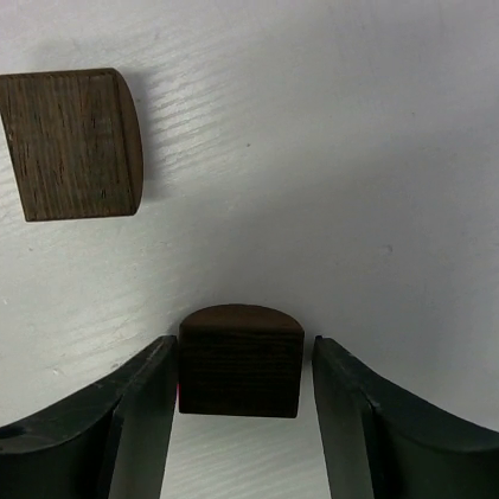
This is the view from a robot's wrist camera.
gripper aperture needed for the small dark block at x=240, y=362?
Roughly 3.5 centimetres.
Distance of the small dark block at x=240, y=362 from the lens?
Roughly 13.2 centimetres.
